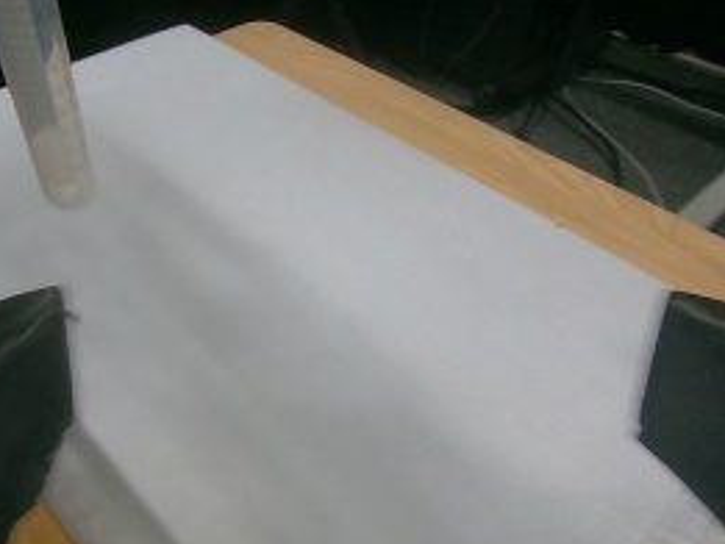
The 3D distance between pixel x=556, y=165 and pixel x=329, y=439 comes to 12.2 in.
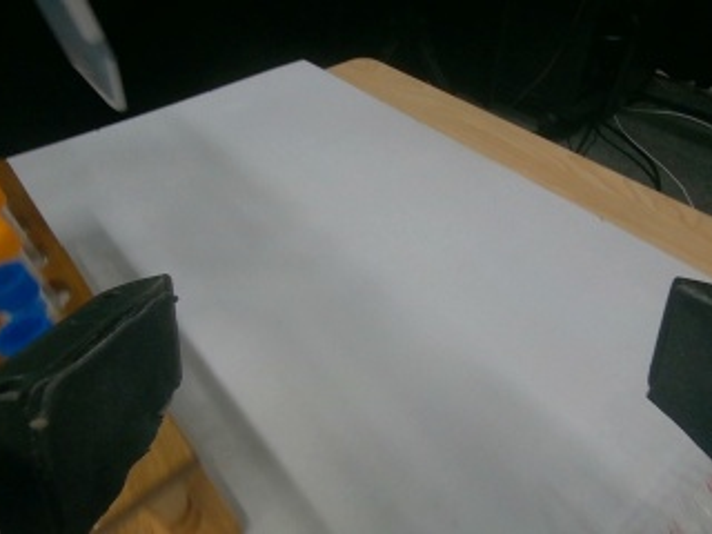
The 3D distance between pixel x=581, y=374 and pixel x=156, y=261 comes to 11.4 in.
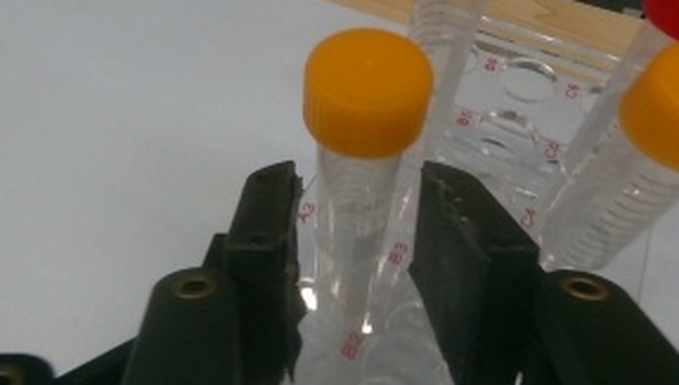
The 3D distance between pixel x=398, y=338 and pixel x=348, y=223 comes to 3.8 in.
